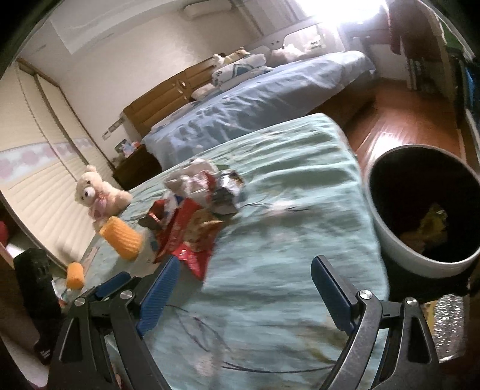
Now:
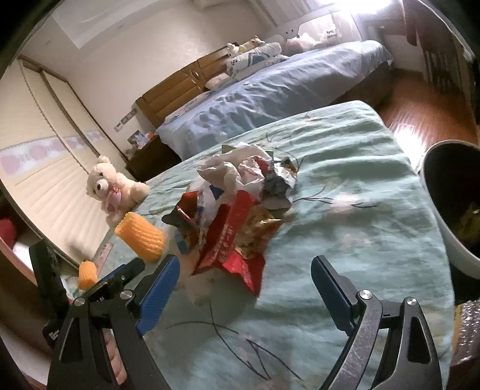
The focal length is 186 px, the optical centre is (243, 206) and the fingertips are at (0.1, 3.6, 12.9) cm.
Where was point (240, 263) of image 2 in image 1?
[189, 255]
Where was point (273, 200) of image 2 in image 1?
[224, 206]
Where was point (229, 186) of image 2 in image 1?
[184, 195]
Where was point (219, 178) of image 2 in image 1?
[177, 188]
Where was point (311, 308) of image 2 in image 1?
[242, 292]
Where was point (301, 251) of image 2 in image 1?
[239, 247]
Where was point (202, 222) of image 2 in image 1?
[166, 224]
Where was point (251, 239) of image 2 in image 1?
[198, 236]
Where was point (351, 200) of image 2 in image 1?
[287, 205]
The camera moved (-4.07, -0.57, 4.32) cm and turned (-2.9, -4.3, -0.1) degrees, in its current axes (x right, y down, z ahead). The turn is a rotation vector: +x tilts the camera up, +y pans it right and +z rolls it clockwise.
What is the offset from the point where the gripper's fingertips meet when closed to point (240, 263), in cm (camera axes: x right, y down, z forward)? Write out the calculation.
In image 1: (189, 255)
Lens distortion: too large to triangulate
Estimated depth ≈ 15.4 cm
Right of the camera ≈ -0.3 cm
Down from the camera ≈ 4.9 cm
Offset = (right, down, depth) − fingertips = (-0.3, 4.9, 15.4) − (0.1, 3.6, 12.9) = (-0.4, 1.3, 2.5) cm
Is that point where the fingertips would close? no
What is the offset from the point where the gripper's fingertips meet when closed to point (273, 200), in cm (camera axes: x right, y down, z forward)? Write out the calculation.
In image 1: (224, 206)
Lens distortion: small
Corrected for the turn = (224, 206) rotated by (2.9, 4.3, 0.1) degrees = (238, 197)
Disparity in x = 238 − 273 = -35 px
Pixels from centre = 238 − 243 = -5 px
Depth = (focal length × move right − pixels from centre × move ahead) ÷ disparity = (186 × (-4.07) − (-5) × 4.32) ÷ (-35) = (-757.02 − (-21.6)) ÷ (-35) = -735.42 ÷ (-35) = 21.0 cm
Right of the camera = (x − centre x) × depth ÷ focal length = (273 − 243) × 21.0 ÷ 186 = 3.4 cm
Down from the camera = (y − centre y) × depth ÷ focal length = (200 − 206) × 21.0 ÷ 186 = -0.7 cm
Offset = (right, down, depth) − fingertips = (3.4, -0.7, 21.0) − (0.1, 3.6, 12.9) = (3.3, -4.3, 8.1) cm
Is that point where the fingertips would close? no
